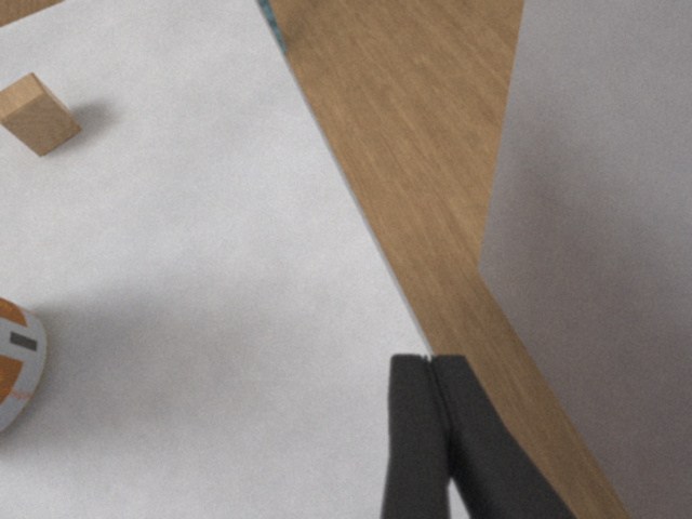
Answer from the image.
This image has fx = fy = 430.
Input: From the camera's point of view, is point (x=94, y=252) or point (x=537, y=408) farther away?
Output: point (x=537, y=408)
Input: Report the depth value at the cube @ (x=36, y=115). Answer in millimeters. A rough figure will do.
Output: 240
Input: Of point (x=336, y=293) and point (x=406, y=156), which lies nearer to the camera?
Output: point (x=336, y=293)
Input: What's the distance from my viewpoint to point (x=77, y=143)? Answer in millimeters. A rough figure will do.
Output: 257
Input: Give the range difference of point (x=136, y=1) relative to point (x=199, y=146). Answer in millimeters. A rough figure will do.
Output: 90
